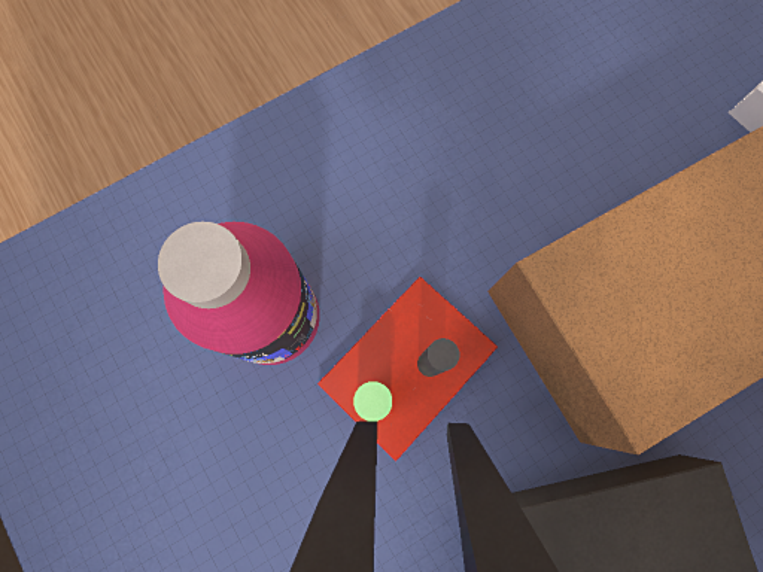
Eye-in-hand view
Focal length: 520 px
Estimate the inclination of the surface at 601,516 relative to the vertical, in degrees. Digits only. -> 90
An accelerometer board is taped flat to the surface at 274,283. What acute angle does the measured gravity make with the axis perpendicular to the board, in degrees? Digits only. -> 58
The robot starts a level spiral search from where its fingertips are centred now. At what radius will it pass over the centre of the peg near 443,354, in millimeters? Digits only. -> 34
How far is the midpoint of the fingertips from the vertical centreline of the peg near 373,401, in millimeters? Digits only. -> 16
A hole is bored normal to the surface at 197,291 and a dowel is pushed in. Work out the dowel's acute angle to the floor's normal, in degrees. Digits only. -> 0
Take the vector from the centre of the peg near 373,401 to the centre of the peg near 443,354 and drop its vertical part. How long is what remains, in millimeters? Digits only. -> 38
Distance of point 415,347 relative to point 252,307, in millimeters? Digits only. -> 119
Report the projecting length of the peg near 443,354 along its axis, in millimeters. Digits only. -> 64
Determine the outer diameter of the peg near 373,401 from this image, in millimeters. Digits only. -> 19
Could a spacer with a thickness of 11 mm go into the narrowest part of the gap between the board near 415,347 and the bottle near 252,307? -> yes
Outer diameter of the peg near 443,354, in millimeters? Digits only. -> 15
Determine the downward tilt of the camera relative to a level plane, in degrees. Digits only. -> 78
